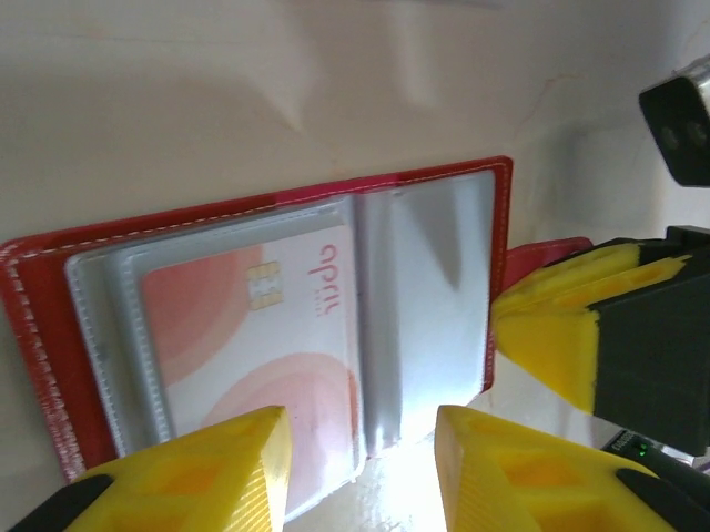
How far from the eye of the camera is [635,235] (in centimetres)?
27.1

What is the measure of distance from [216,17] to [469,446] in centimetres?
10.0

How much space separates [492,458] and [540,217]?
0.15 metres

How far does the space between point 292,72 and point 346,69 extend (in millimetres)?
17

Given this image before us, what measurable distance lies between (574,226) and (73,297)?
0.702 feet

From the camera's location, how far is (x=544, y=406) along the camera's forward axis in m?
0.25

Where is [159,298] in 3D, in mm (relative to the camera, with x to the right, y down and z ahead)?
(-42, 7, 92)

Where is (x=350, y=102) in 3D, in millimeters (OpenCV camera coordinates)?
(-2, -45, 121)

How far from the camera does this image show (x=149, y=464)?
67 mm

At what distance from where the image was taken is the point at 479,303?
0.570ft

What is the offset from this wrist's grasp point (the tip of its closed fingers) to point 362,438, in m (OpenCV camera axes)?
(0.001, 0.022, 0.050)

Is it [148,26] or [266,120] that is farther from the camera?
[266,120]

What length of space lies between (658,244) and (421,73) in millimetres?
121

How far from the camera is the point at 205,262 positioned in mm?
96

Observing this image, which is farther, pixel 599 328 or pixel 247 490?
pixel 599 328

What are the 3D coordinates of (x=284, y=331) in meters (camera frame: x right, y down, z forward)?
(-0.018, 0.017, 0.111)

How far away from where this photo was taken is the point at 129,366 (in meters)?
0.09

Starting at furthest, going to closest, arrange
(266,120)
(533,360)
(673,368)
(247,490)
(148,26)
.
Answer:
(533,360), (673,368), (266,120), (148,26), (247,490)

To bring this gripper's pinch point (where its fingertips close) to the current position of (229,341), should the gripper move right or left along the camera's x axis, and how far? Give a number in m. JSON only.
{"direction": "left", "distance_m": 0.031}

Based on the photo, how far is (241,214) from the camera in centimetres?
10.5

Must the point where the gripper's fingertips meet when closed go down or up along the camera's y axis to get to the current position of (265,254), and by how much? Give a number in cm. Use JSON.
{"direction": "up", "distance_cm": 3.7}

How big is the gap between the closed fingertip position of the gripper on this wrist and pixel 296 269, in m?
0.04

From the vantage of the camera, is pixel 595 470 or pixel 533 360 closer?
pixel 595 470

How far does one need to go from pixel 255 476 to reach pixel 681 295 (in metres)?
0.13

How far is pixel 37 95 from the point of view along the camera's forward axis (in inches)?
3.13

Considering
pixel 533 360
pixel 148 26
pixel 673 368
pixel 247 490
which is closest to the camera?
pixel 247 490

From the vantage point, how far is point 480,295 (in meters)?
0.17
